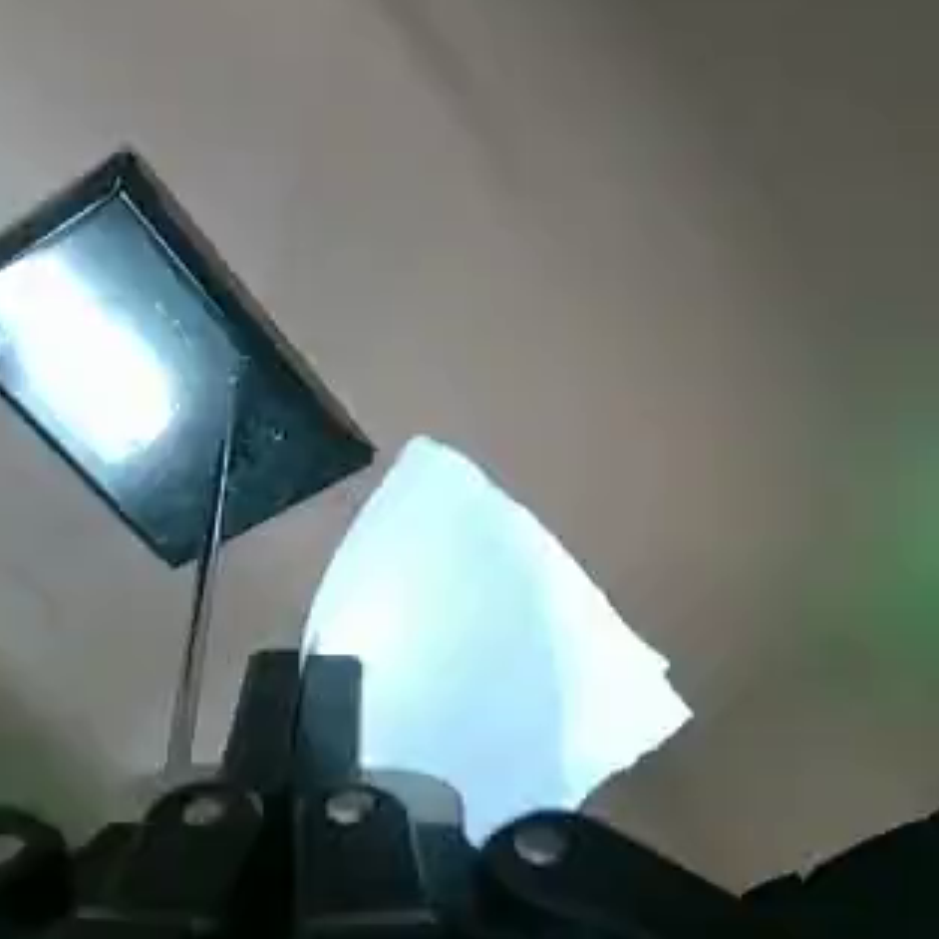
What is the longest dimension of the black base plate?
roughly 20.3 cm

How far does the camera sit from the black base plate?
roughly 56.5 cm

